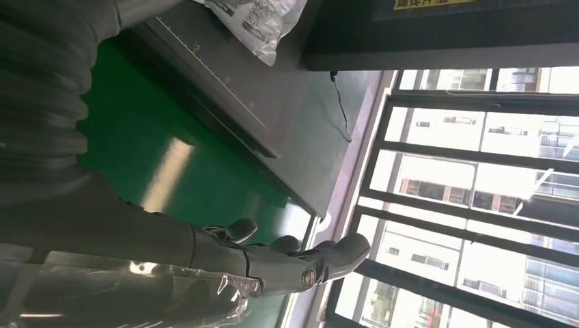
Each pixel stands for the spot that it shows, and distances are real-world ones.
1. Kindly provide the distance between point (460, 24) and point (500, 34).
48 mm.
2. In this photo, does point (173, 36) lie less than 600 mm from the point the shot was taken from? Answer yes or no.
Yes.
3. What distance is there between point (278, 52) and point (173, 36)?
155 mm.
4. What's the depth of point (377, 39) in this frame?
408 mm.
5. From the camera, how far is point (500, 34)?
357 mm.
6. What depth would a depth sensor at the camera report for point (278, 52)?
379 mm.
7. What is the depth value of point (460, 24)?
379 mm.
